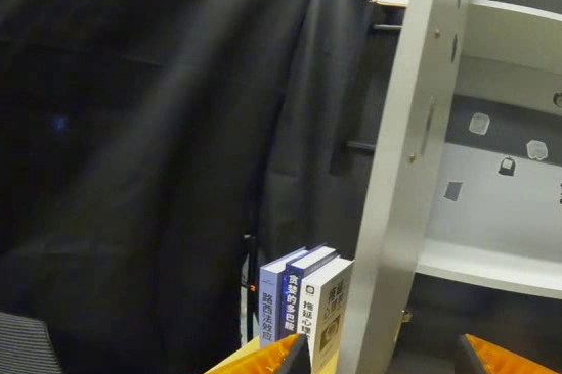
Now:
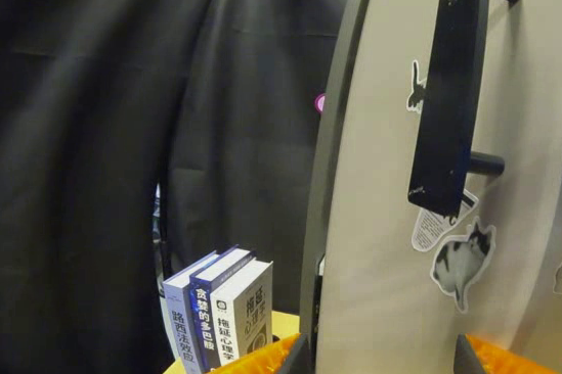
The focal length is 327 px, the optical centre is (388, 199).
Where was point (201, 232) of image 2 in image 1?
[289, 231]
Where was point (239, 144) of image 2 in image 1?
[329, 156]
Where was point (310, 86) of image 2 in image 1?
hidden
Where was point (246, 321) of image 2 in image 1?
[326, 307]
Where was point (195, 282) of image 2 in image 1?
[289, 269]
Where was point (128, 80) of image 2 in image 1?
[232, 94]
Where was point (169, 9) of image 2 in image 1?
[265, 32]
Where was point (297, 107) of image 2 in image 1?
hidden
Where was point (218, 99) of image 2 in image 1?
[312, 115]
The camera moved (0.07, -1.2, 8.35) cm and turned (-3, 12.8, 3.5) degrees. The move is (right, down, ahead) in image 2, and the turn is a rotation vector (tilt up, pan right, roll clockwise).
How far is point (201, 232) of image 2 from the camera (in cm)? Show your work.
Match in image 1: (289, 231)
Lens distortion: too large to triangulate
Estimated depth ≈ 64.6 cm
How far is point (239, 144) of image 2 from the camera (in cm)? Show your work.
Match in image 1: (329, 156)
Lens distortion: too large to triangulate
Estimated depth ≈ 67.4 cm
